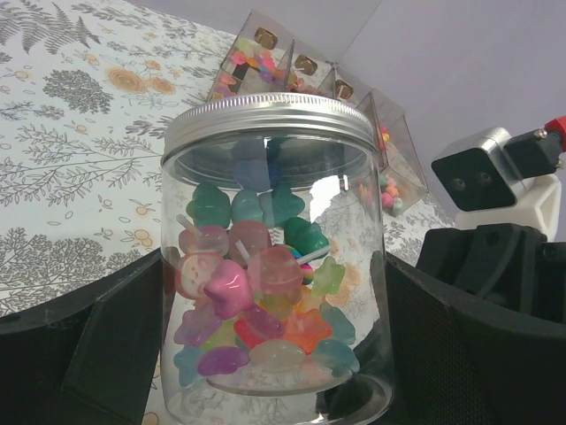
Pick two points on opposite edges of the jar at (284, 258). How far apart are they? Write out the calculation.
Real size ~ 7.2 cm
Opposite edges: (165, 260), (383, 257)
Size in the image = sqrt((383 - 165)**2 + (260 - 257)**2) = 218 px
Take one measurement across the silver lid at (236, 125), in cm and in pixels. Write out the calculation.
Real size ~ 6.6 cm
Opposite edges: (167, 131), (364, 116)
Size in the image = sqrt((364 - 167)**2 + (131 - 116)**2) = 198 px
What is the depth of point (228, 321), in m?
0.096
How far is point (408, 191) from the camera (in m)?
0.548
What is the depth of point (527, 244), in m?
0.159
